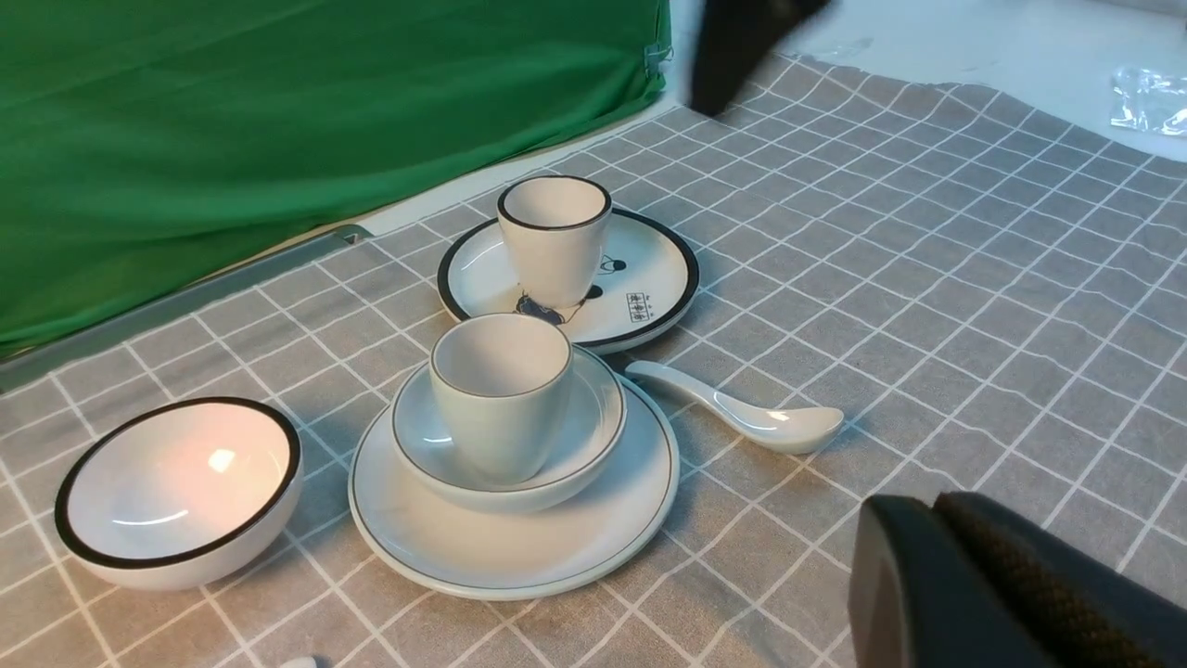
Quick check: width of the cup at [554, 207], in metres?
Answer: 0.069
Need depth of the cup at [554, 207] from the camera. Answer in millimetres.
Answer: 583
